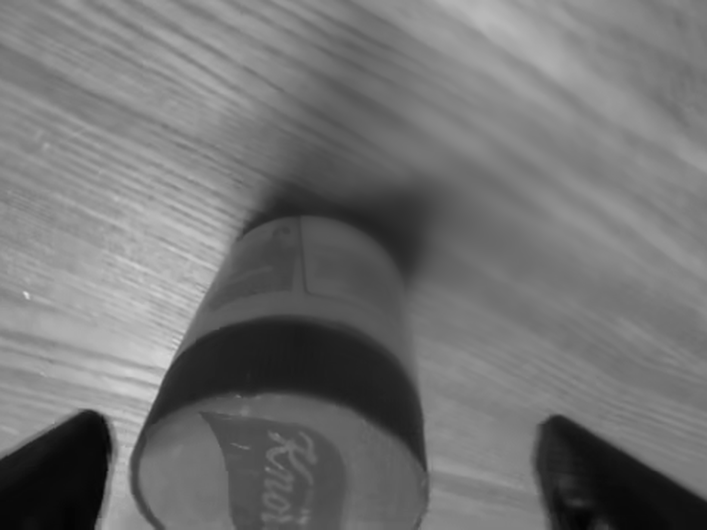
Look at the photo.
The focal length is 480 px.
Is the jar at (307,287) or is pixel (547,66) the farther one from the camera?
Pixel (547,66)
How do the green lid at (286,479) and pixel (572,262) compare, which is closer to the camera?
The green lid at (286,479)
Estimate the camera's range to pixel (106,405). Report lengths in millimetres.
207mm
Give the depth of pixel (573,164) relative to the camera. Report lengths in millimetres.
152mm
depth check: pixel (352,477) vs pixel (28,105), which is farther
Pixel (28,105)
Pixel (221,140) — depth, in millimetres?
149mm
